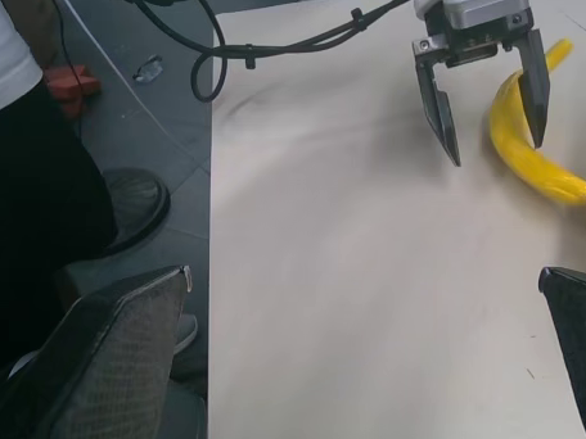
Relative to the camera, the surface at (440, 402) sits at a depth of 9.5 inches.
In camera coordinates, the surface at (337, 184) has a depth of 14.9 inches.
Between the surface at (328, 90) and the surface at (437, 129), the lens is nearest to the surface at (437, 129).
